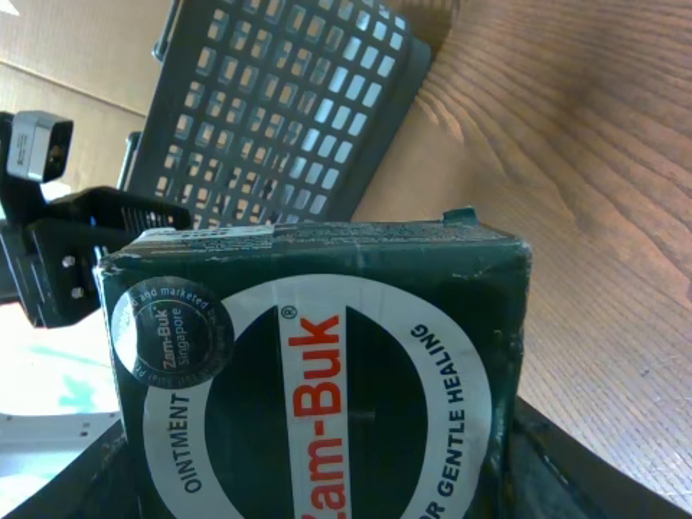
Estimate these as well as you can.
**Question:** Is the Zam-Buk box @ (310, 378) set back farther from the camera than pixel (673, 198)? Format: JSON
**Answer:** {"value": false}

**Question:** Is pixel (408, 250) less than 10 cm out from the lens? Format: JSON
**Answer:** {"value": true}

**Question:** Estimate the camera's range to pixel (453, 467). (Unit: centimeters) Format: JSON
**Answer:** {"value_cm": 7.4}

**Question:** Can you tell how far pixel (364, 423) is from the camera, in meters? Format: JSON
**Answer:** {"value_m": 0.070}

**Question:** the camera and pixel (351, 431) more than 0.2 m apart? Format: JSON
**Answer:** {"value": false}

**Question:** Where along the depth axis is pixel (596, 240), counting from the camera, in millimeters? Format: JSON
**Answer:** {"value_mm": 289}

